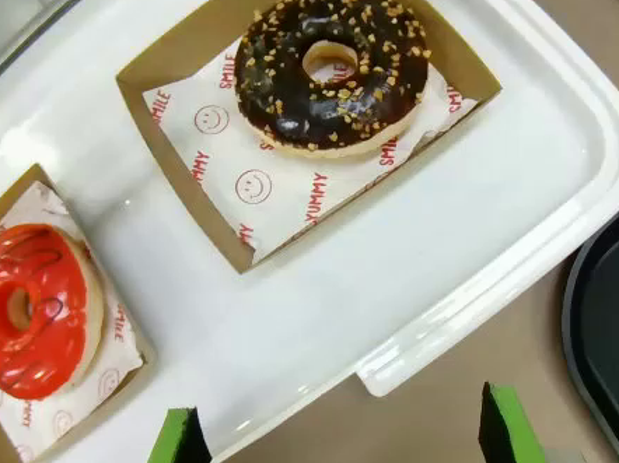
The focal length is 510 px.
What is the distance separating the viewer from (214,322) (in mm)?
246

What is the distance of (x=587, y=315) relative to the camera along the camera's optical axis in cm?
21.8

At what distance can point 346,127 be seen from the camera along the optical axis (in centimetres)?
21.5

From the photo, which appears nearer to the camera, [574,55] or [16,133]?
[574,55]

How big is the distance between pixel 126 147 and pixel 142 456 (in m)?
0.17

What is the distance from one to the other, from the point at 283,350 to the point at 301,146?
9.6 centimetres

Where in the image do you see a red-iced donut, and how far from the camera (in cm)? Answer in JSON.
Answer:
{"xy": [28, 308], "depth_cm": 24.3}

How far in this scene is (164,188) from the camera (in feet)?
0.86

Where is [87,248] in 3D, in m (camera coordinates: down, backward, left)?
(0.008, -0.242, 0.113)

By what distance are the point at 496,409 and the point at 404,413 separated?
0.375 ft

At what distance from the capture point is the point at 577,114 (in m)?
0.22

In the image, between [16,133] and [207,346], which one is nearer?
[207,346]

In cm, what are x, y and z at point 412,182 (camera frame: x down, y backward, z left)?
(-2.4, -24.1, -5.0)

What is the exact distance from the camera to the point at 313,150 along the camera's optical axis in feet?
0.73

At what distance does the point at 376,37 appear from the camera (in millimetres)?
220

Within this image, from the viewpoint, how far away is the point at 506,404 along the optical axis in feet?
0.39

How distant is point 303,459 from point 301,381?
0.04m
